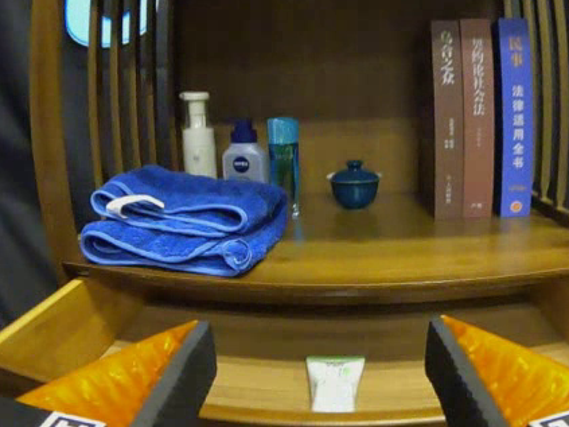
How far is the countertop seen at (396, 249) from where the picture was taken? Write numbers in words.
Four hundred twenty-three millimetres.
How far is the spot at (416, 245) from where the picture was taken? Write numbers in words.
Four hundred twenty-seven millimetres.
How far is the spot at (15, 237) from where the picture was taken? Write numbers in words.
One thousand one hundred forty-two millimetres.
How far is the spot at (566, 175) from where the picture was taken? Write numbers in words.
Four hundred thirty-seven millimetres.
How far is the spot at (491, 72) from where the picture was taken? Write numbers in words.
Four hundred forty-one millimetres.
